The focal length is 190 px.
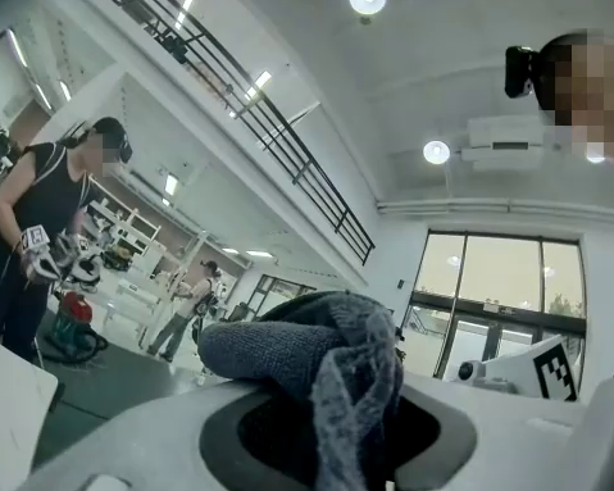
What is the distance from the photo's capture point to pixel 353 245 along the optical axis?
14.033 feet

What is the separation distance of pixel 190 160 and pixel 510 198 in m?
6.441

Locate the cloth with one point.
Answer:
(342, 395)

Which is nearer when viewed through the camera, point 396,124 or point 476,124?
point 476,124

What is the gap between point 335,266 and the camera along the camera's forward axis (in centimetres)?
359.9

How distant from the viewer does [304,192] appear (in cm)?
331.6

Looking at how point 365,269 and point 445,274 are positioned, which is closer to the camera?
point 445,274

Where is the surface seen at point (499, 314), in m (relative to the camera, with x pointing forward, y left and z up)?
(2.271, -3.379, -1.154)

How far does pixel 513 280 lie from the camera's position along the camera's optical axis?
2.401m

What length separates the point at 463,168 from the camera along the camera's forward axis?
11.077ft

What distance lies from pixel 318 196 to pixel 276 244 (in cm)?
169.4

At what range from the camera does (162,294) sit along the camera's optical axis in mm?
2013

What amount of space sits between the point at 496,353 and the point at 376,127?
5.268m

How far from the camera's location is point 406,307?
3.402m

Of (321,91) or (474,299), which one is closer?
(474,299)

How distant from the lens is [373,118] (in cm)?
388.1

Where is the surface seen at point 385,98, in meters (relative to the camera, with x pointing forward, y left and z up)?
(3.381, -1.489, 3.142)

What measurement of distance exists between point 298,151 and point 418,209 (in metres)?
3.060
